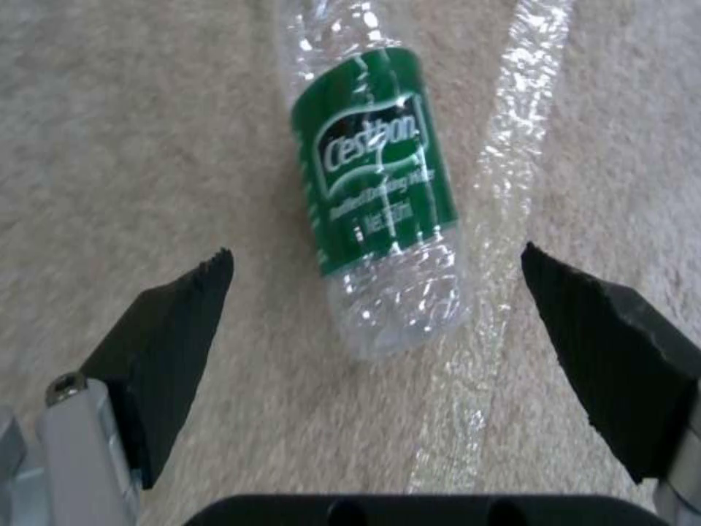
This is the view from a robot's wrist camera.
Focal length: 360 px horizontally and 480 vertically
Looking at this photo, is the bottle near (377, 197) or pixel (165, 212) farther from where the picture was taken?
pixel (165, 212)
